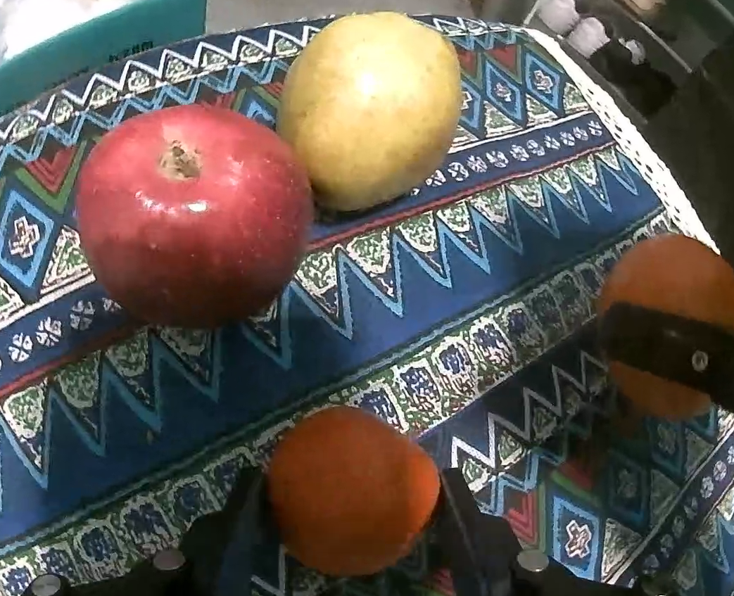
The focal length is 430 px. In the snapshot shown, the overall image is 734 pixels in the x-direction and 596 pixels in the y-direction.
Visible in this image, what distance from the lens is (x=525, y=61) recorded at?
235mm

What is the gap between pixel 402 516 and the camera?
0.308ft

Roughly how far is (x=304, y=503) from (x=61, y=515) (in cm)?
8.8

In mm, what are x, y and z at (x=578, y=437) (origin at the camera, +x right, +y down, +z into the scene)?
(89, 55, 157)

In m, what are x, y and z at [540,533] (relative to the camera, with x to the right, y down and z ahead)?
(0.068, 0.086, 0.137)

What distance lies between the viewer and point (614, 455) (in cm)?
15.7

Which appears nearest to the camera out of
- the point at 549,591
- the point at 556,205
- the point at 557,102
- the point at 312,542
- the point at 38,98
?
the point at 549,591

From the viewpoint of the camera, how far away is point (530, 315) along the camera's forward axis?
0.583ft

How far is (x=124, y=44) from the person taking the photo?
0.824 feet

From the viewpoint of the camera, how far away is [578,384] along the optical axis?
167 mm

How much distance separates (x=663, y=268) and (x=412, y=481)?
10.0cm

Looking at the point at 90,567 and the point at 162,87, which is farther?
the point at 162,87

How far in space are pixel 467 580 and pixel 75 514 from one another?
12.1 centimetres

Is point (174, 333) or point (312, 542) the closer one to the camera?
point (312, 542)

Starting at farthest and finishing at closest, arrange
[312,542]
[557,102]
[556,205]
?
[557,102]
[556,205]
[312,542]

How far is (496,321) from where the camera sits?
17.3 centimetres

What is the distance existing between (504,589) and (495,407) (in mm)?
95

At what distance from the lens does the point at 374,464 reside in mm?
97

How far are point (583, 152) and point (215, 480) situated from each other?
0.826ft

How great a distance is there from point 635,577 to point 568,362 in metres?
0.10

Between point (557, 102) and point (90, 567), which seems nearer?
point (90, 567)

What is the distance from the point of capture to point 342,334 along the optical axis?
15.5cm

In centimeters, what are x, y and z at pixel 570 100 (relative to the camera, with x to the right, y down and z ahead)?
(13.0, -13.2, 23.7)
